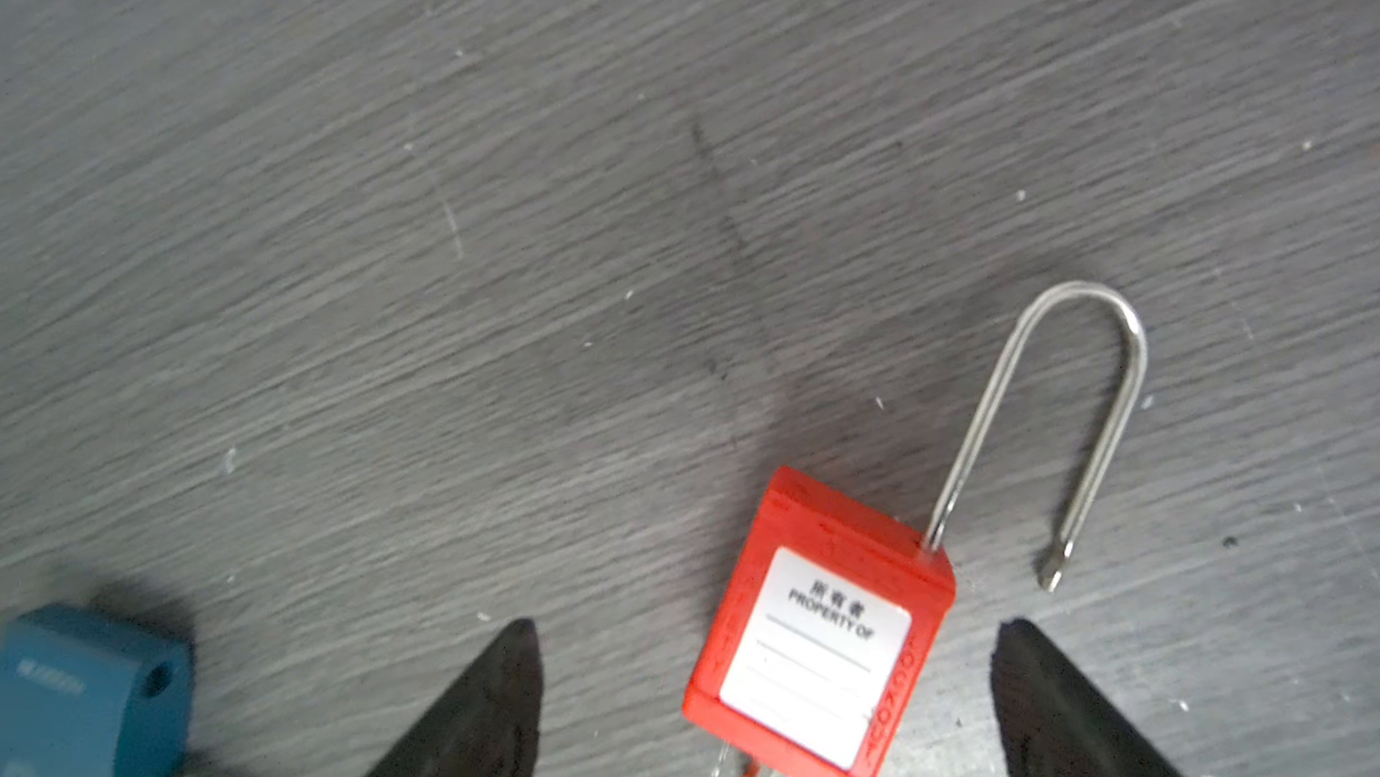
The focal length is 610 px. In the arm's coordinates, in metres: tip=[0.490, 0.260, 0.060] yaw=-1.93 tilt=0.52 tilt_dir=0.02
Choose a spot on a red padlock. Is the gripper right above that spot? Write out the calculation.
Red padlock: at (818, 647)
Spot straight below the gripper: (791, 589)
Gap right in the picture ≈ 0.005 m
Gap up in the picture ≈ -0.010 m
Picture right, in the arm's axes = (cos(yaw), sin(yaw)) = (cos(-1.93), sin(-1.93)) = (-0.352, -0.936)
Picture up, in the arm's axes = (-sin(yaw), cos(yaw)) = (0.936, -0.352)
Move = gap right × picture right + gap up × picture up = 0.005 × (-0.352, -0.936) + (-0.010) × (0.936, -0.352) = (-0.011, -0.001) m
Target = tip + move = (0.490, 0.260) + (-0.011, -0.001) = (0.479, 0.259) m
Length of the move = √((-0.011)² + (-0.001)²) = 0.011 m
Lined up (within 0.02 m)? 0.011 < 0.02, so yes
